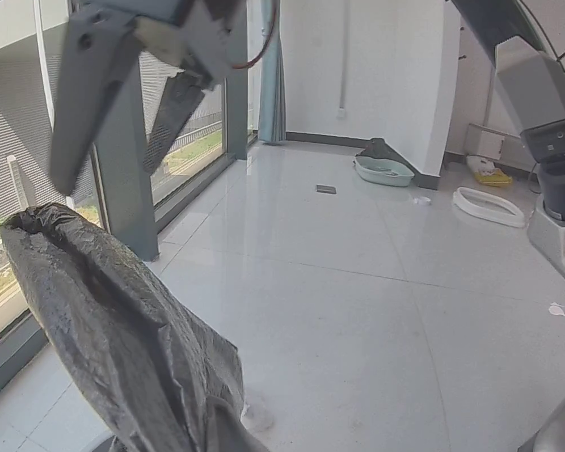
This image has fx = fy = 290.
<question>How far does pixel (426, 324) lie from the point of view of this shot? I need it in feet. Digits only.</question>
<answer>3</answer>
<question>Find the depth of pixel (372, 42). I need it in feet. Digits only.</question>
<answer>9</answer>
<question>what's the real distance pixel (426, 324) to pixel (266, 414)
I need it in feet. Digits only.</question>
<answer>2</answer>
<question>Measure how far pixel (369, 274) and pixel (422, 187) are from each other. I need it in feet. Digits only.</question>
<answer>4</answer>
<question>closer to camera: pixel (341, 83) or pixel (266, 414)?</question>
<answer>pixel (266, 414)</answer>
